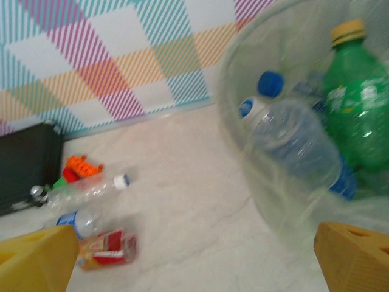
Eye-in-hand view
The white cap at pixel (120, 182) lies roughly 0.417 metres from the fingertips.
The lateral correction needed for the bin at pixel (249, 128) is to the right.
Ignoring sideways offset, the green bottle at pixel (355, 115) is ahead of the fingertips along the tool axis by 0.161 metres.
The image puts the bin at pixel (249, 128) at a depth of 0.215 metres.
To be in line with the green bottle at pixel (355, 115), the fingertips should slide 0.163 metres to the right.
